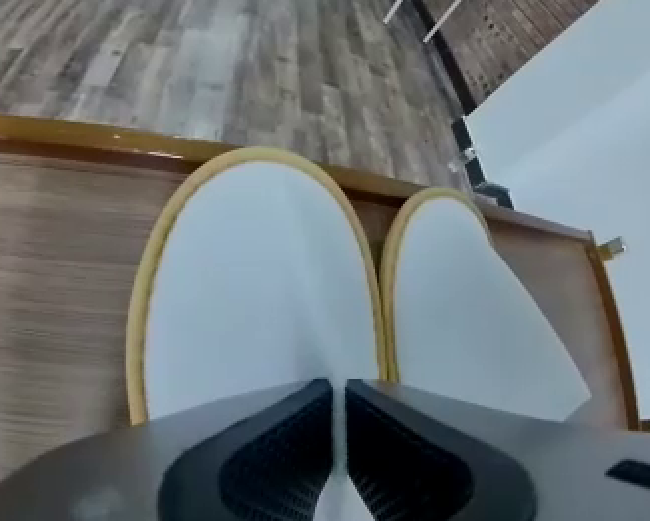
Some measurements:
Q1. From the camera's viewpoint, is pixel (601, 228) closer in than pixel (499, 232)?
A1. no

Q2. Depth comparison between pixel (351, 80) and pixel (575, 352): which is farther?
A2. pixel (351, 80)

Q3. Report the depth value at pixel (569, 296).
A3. 10.1 inches

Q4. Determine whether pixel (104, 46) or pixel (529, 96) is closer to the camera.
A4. pixel (104, 46)

